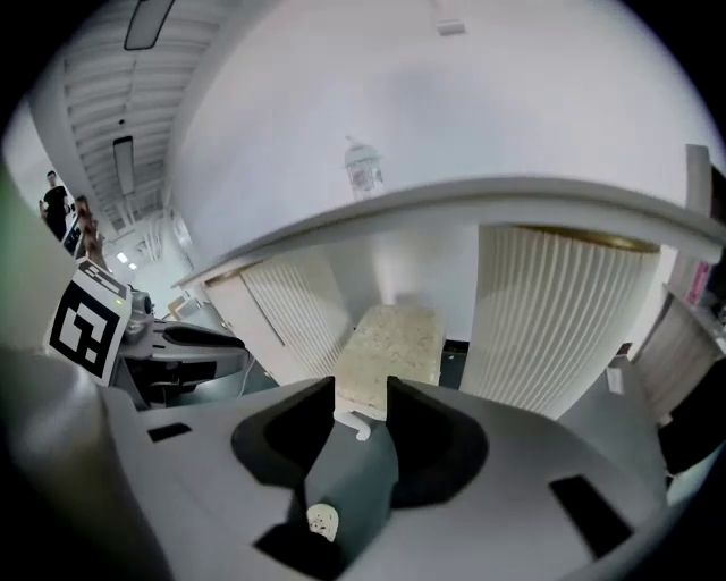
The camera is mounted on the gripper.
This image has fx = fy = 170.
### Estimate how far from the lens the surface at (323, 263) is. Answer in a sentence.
The surface at (323, 263) sits 20.0 in from the camera.

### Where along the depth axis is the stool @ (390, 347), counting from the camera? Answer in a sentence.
The stool @ (390, 347) lies at roughly 15.6 in from the camera.

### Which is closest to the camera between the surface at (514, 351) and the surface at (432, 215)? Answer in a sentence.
Depth-wise, of the surface at (514, 351) and the surface at (432, 215), the nearer is the surface at (432, 215).

